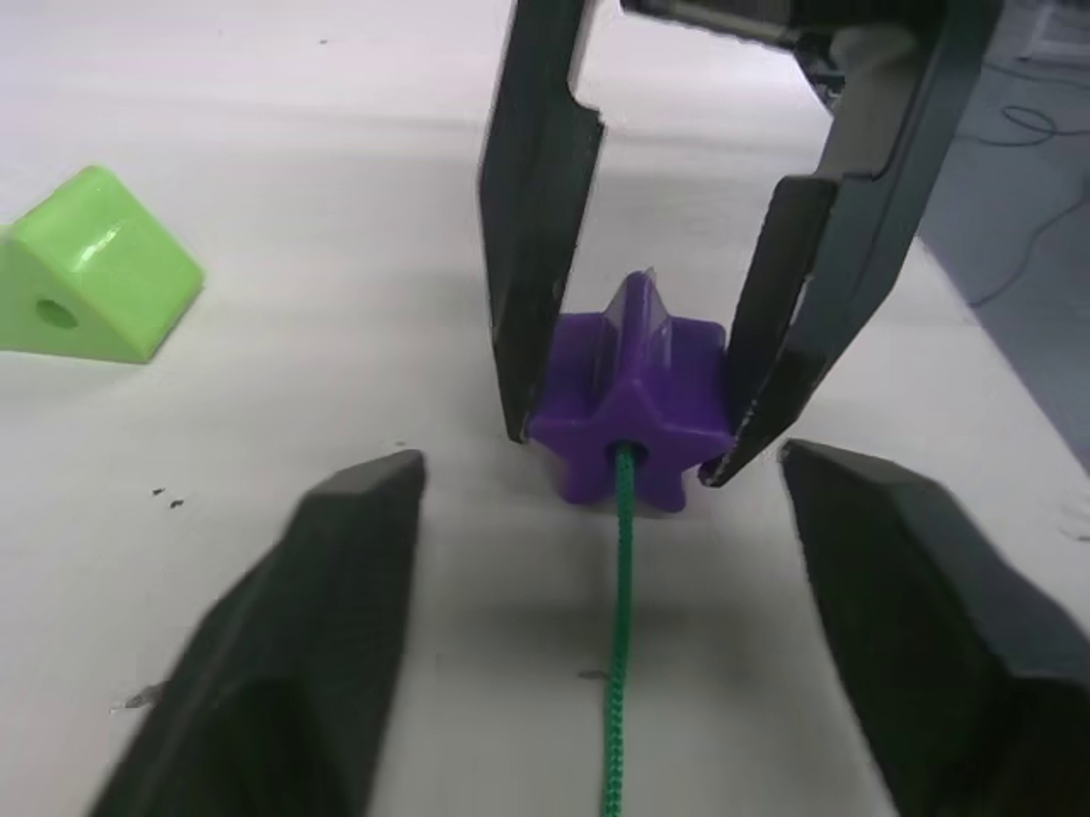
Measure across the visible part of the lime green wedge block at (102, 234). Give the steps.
Real span ≈ 4.0 cm
Edge pixels: (102, 167), (102, 359)
Apparent span = 359 - 167 = 192 px
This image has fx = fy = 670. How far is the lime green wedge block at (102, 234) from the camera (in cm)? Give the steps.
Distance = focal length · real span / apparent span = 670 · 4.0 / 192 = 14.0 cm
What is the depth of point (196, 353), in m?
0.142
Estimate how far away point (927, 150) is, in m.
0.082
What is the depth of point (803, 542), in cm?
8.6
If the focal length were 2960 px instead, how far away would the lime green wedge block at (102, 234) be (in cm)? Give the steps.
Distance = focal length · real span / apparent span = 2960 · 4.0 / 192 = 61.7 cm
